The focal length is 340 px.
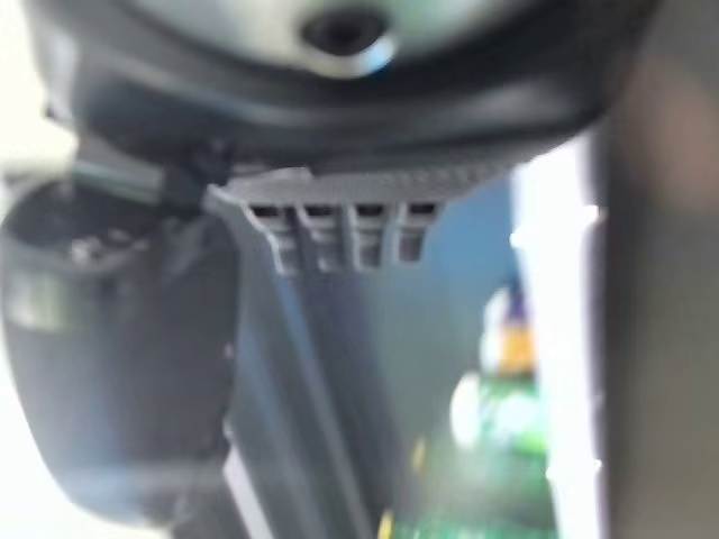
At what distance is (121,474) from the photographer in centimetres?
7.1

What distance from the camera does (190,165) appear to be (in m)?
0.058

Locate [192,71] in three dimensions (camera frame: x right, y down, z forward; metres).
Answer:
(-0.022, -0.028, 0.045)

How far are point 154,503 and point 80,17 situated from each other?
9.2cm

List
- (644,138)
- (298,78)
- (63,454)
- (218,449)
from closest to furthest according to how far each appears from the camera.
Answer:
(298,78)
(63,454)
(218,449)
(644,138)

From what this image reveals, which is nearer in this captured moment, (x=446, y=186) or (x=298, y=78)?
(x=298, y=78)

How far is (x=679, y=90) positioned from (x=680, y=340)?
6.60 inches

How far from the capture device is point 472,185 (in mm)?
76

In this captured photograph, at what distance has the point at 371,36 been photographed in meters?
0.043

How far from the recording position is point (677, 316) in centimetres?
23.8

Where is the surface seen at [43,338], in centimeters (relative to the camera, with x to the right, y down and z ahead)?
(-5.4, 1.0, 5.7)

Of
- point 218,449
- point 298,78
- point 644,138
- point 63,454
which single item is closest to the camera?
point 298,78

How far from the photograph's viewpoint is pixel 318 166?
65 millimetres

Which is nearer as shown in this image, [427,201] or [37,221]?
[37,221]

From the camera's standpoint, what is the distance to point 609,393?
25.5 cm

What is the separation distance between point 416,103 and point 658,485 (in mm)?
387

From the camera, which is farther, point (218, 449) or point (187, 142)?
point (218, 449)

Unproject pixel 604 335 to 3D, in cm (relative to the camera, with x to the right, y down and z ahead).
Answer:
(17.4, 3.8, 23.9)

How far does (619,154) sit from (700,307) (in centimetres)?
12.5

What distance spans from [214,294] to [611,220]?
0.249 meters

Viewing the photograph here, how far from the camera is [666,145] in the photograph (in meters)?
0.209

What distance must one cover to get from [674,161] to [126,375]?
29.8 centimetres

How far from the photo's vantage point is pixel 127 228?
5.6cm
